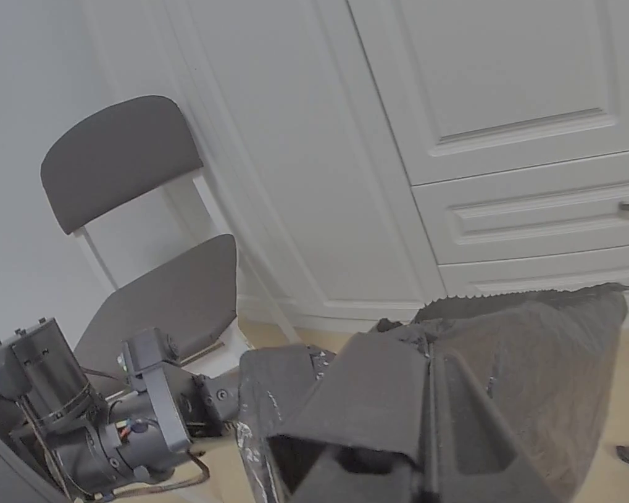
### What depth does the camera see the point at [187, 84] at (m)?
0.651 m

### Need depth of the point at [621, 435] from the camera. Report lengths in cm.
36.8 cm

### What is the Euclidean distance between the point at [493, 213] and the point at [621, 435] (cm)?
48.2 cm

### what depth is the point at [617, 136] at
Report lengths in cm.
29.1 cm

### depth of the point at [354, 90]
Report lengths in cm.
46.7 cm

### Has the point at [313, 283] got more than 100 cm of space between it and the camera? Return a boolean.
false

